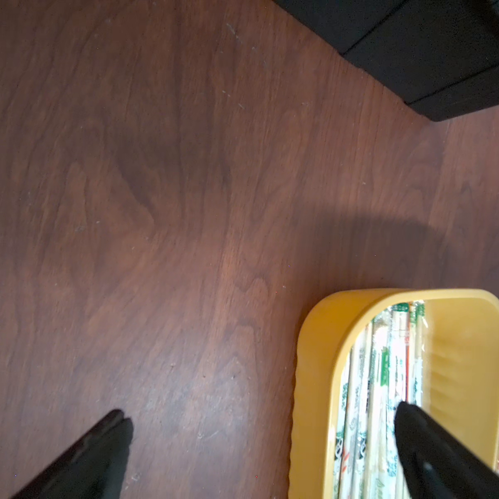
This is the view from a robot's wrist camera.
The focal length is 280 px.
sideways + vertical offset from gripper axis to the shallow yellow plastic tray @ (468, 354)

Move the gripper 17.0 cm to the right and 9.0 cm down.

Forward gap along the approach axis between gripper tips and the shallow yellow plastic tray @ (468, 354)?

About 11.3 cm, forward only.

